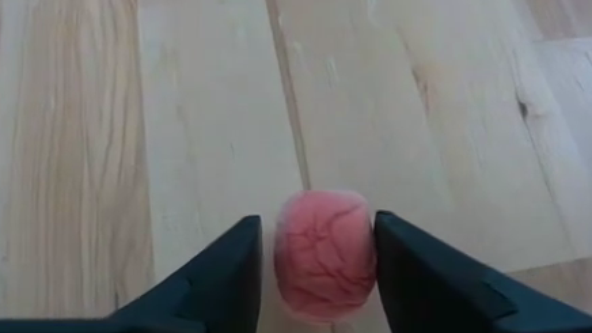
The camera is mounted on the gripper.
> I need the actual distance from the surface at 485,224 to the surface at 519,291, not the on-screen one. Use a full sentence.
The Euclidean distance from the surface at 485,224 to the surface at 519,291 measures 6.7 cm.
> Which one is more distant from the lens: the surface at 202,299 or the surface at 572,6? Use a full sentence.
Between the surface at 202,299 and the surface at 572,6, the more distant from the lens is the surface at 572,6.
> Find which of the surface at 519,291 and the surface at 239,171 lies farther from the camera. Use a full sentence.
For the surface at 519,291 versus the surface at 239,171, the deeper object is the surface at 239,171.
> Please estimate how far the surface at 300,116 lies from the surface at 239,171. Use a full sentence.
Measured in 3D, the distance from the surface at 300,116 to the surface at 239,171 is 2.6 cm.
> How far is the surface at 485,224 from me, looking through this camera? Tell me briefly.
The depth of the surface at 485,224 is 13.1 cm.
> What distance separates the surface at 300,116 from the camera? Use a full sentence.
The distance from the camera to the surface at 300,116 is 13.7 cm.
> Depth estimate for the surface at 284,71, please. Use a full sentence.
The surface at 284,71 appears at a camera distance of 14.2 cm.
